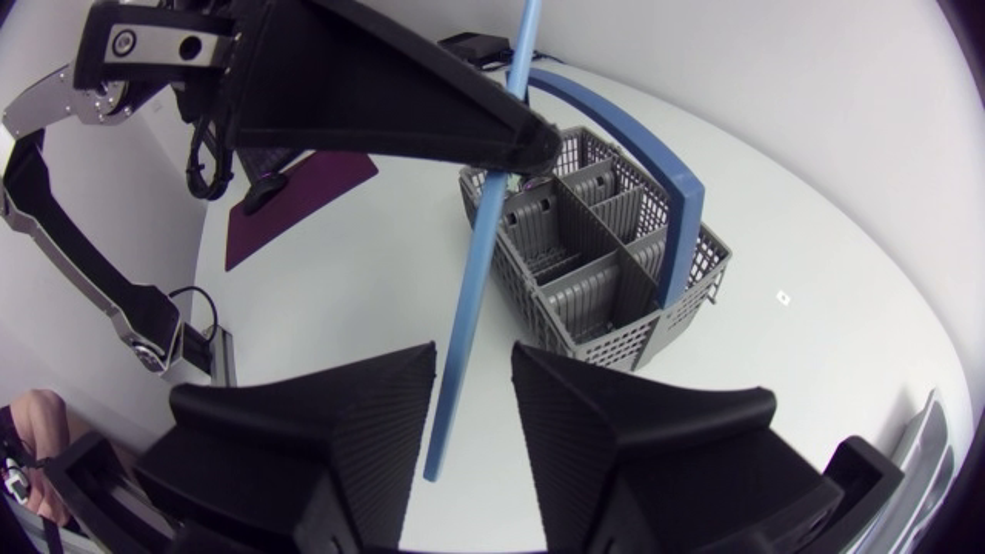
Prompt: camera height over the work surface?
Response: 12.4 inches

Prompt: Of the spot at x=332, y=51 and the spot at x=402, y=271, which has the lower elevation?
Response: the spot at x=402, y=271

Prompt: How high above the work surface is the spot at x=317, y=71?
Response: 11.7 inches

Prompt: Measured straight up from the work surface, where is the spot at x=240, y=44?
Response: 12.4 inches

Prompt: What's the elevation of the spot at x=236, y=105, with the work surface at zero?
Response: 11.9 inches

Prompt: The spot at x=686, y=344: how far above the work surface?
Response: 0.0 inches

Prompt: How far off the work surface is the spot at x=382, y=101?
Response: 11.3 inches

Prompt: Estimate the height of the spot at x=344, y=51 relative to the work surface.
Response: 11.8 inches

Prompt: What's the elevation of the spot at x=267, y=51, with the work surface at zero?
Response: 12.2 inches

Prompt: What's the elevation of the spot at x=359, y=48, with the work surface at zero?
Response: 11.8 inches

